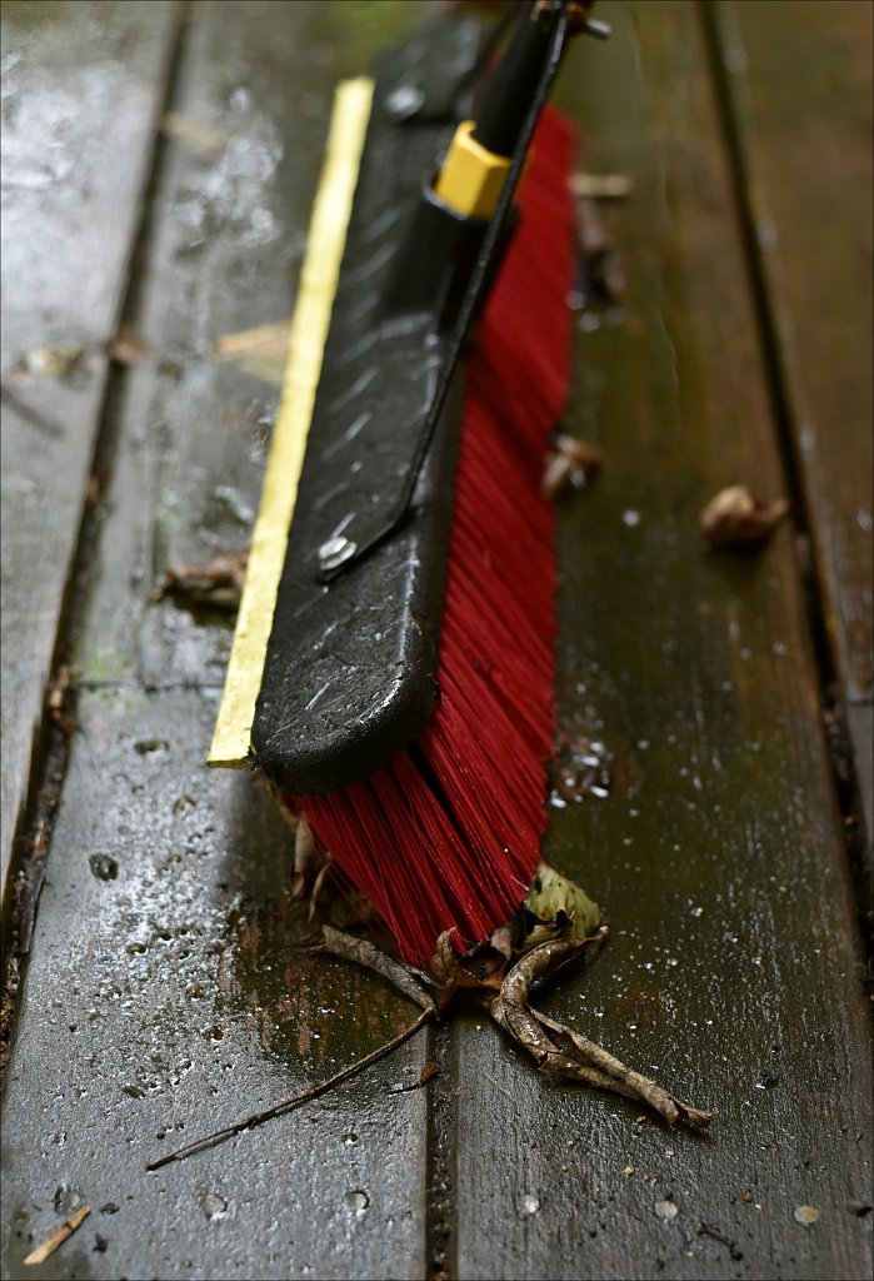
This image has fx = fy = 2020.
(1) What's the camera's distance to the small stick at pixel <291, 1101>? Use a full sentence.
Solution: The small stick at pixel <291, 1101> sits 68.0 centimeters from the camera.
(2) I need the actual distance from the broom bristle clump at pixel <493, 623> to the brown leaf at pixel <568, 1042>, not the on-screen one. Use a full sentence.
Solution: The segment joining the broom bristle clump at pixel <493, 623> and the brown leaf at pixel <568, 1042> has a length of 16.4 centimeters.
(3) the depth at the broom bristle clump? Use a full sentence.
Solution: As far as I can tell, the broom bristle clump is 76.7 centimeters from the camera.
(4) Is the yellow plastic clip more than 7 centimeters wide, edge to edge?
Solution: nope
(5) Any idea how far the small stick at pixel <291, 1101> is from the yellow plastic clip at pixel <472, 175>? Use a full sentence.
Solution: Measured point to point, the small stick at pixel <291, 1101> and the yellow plastic clip at pixel <472, 175> are 35.9 centimeters apart.
